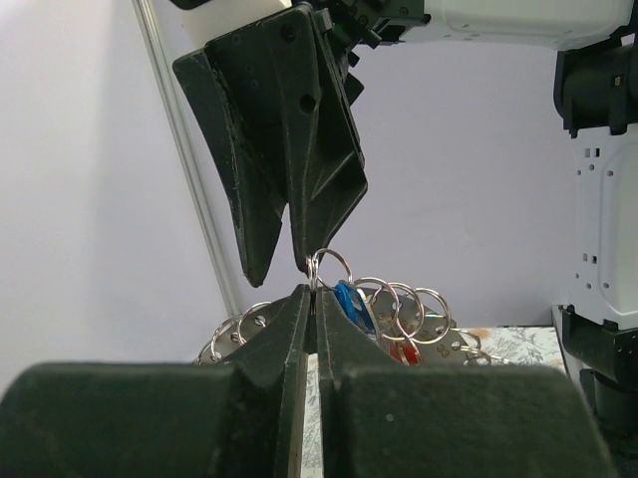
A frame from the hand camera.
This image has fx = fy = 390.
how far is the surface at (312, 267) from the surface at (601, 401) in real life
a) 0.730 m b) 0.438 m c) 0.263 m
b

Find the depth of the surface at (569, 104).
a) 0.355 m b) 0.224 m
a

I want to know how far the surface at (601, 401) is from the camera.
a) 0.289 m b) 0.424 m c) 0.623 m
b

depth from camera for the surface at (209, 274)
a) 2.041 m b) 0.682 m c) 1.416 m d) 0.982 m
d

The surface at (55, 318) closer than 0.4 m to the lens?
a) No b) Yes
a

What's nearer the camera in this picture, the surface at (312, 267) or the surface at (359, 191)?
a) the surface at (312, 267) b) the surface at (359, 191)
a

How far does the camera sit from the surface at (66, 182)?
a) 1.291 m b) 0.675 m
b

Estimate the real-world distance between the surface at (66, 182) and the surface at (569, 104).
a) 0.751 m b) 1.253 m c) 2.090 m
a

